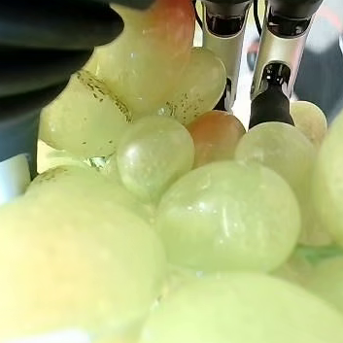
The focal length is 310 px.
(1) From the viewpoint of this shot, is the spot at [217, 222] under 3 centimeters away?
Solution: no
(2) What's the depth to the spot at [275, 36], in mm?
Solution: 121 millimeters
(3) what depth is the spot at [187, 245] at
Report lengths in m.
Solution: 0.064 meters
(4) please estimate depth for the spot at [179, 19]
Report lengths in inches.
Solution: 3.5 inches
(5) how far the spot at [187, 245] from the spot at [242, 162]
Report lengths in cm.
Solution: 2.1 centimeters
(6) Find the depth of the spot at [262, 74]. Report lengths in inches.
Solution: 5.5 inches
